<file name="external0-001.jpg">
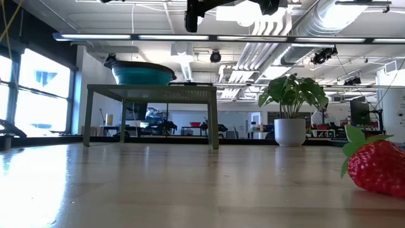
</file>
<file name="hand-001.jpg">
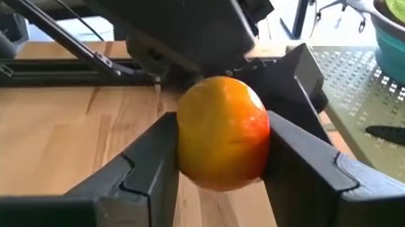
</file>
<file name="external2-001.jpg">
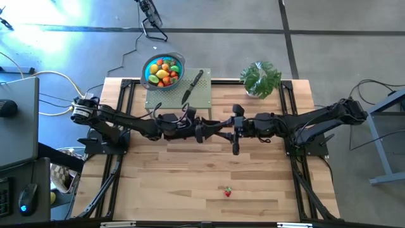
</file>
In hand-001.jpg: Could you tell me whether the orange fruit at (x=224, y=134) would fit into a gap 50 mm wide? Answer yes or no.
yes

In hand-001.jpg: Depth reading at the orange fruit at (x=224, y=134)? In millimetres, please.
81

